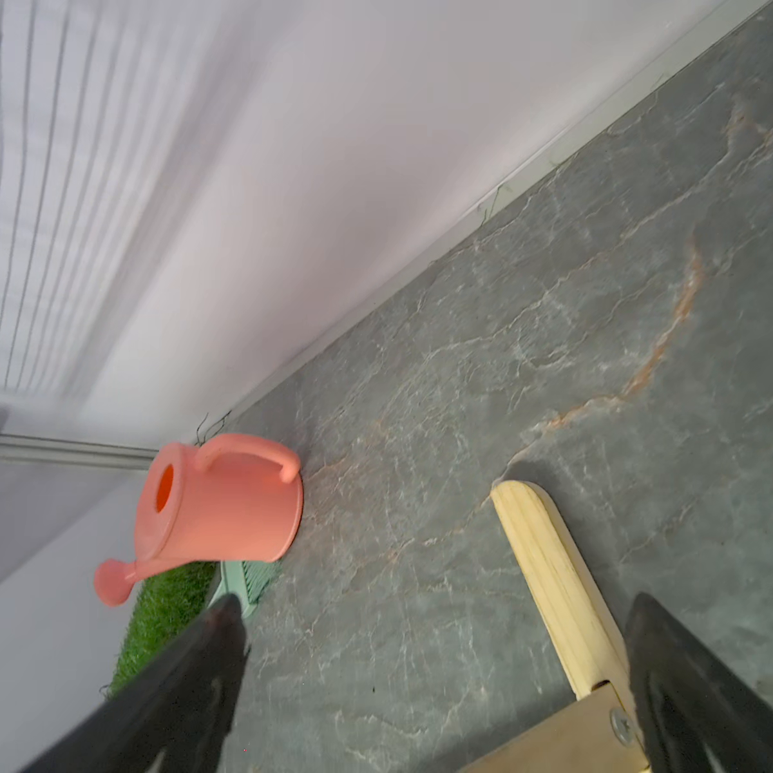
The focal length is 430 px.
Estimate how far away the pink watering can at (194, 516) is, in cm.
36.0
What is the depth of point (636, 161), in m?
0.241
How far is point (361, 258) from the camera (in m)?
0.390
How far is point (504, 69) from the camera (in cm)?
25.6
